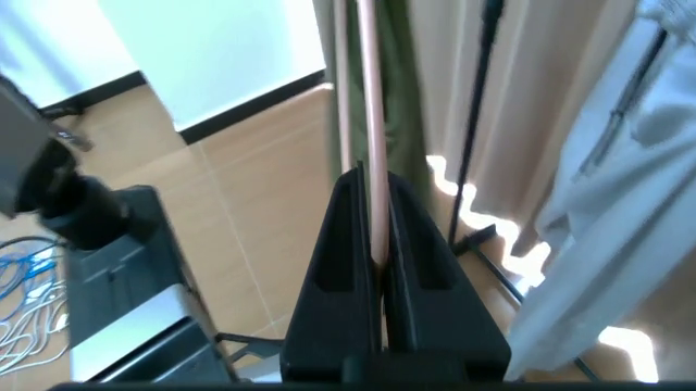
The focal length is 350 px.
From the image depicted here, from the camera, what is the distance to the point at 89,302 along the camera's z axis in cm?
41.6

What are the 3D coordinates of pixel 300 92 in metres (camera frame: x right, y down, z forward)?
(-0.233, -0.546, 1.871)

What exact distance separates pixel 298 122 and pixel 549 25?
3.957 feet

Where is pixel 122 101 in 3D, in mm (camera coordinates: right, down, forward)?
(-1338, -567, 2106)

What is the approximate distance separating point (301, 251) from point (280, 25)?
1098 millimetres

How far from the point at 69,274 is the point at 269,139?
129.3cm

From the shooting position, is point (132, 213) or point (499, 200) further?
point (499, 200)

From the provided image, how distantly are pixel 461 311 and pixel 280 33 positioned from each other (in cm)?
184.4

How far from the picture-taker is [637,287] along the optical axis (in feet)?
1.192

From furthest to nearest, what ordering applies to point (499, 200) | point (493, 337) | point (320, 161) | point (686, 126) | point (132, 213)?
point (320, 161), point (499, 200), point (132, 213), point (686, 126), point (493, 337)

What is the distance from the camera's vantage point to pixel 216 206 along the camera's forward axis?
147.9cm

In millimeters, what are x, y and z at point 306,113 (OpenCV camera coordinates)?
(-189, -404, 1734)

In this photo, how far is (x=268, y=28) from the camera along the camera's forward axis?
166.3 cm

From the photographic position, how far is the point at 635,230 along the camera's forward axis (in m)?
0.306

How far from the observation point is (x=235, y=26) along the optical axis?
158.7cm

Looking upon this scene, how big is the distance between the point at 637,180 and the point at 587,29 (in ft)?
1.706

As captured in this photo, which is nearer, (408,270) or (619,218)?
(408,270)

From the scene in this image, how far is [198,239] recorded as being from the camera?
4.586 ft

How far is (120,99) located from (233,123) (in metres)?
0.876

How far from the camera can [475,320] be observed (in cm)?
7.6

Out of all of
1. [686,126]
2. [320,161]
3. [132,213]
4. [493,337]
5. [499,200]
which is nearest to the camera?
[493,337]

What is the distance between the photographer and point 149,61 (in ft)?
4.853
